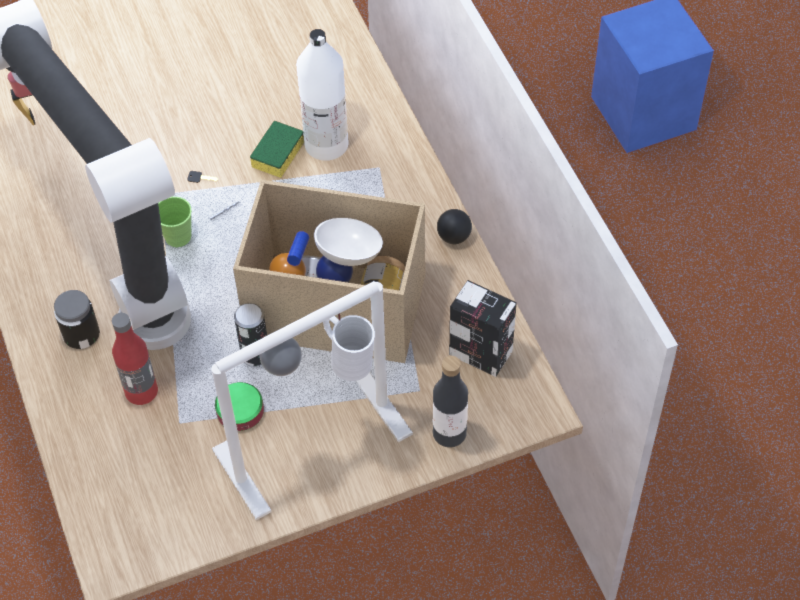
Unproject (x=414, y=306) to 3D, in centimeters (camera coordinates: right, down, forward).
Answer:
(2.6, 1.2, 285.8)

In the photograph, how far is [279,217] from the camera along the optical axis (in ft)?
9.458

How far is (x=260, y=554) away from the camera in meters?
3.590

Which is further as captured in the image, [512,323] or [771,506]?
[771,506]

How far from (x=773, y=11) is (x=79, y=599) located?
2.556 m

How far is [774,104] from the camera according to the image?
4331mm

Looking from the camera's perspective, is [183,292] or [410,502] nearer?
[183,292]

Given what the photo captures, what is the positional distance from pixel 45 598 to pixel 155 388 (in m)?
0.967

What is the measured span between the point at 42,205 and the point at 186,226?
32.1 cm

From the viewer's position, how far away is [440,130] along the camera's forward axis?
355.7 cm

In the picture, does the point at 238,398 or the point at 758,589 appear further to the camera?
the point at 758,589

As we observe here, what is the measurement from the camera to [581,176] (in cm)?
419.8

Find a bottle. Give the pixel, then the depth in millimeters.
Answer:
(450, 405), 2632 millimeters

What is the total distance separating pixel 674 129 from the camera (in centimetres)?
423.5

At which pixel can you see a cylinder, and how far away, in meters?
[298, 248], 2.779 meters

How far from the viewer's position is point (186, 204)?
2968 millimetres

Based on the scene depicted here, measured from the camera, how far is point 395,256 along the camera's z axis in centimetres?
291.3

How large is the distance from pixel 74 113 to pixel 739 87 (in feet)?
7.774

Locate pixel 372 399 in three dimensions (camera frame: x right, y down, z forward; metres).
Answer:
(-0.049, 0.177, 2.791)
